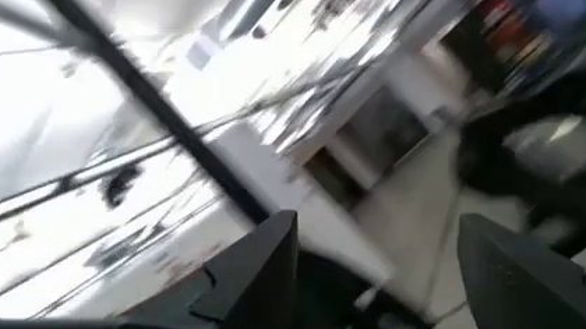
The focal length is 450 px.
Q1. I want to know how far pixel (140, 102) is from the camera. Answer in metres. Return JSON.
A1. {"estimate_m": 0.62}

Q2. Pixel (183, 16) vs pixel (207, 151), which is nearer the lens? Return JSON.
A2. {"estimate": "pixel (207, 151)"}

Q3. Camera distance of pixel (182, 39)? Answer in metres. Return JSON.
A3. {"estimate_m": 3.40}

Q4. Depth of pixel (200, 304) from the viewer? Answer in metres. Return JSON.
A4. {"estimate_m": 0.06}

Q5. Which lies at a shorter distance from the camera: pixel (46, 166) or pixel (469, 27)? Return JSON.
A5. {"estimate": "pixel (46, 166)"}

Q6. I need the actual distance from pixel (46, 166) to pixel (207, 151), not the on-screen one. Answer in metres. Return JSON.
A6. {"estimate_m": 3.05}

